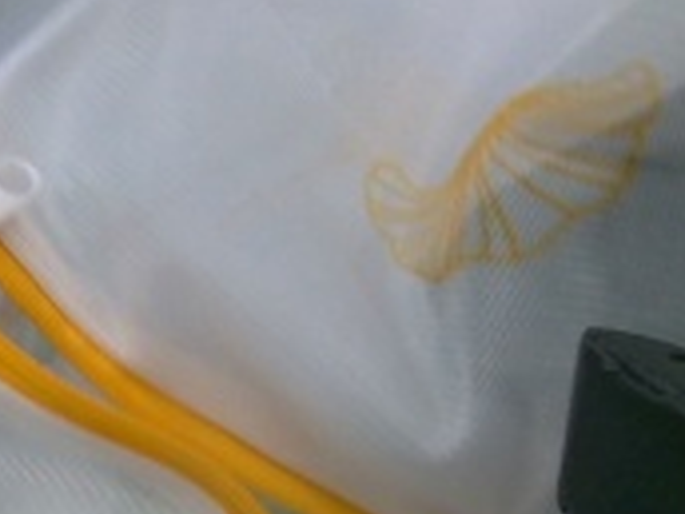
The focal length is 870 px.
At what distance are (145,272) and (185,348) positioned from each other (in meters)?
0.014

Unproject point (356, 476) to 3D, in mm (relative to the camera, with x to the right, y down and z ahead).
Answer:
(2, 35, 140)

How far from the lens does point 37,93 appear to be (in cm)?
14.4

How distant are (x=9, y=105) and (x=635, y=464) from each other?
108 mm

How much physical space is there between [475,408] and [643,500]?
0.052 metres

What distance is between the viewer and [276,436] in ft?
0.466

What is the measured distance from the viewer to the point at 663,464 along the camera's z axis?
8.5cm

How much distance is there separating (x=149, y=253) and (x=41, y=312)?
0.86 inches

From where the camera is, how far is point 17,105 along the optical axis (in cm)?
14.1

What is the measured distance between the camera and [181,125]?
0.510 feet

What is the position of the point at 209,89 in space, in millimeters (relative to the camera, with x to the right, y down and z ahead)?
(-25, -31, 161)

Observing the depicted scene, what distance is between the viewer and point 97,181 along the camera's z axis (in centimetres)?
14.4

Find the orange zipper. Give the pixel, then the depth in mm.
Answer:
(169, 428), 135 mm

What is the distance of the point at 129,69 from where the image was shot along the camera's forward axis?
15.5cm

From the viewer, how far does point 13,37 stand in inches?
8.94
